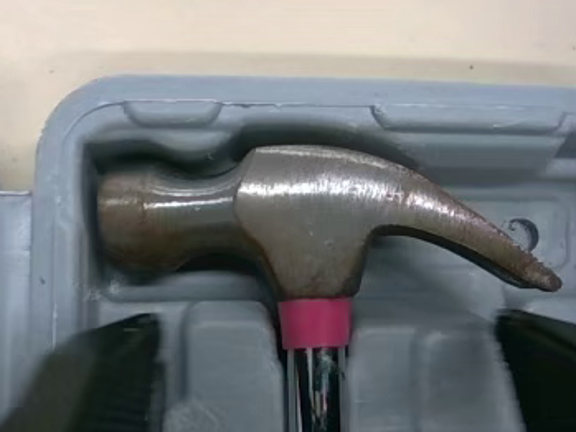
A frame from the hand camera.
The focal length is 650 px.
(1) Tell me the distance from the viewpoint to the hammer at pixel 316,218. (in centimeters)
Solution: 10.4 centimeters
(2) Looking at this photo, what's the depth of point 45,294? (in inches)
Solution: 4.0 inches
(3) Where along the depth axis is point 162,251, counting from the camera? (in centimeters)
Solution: 10.7 centimeters
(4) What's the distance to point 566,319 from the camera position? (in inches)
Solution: 4.7 inches
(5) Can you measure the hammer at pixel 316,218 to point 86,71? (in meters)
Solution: 0.056 meters
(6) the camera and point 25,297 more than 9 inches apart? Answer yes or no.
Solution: No
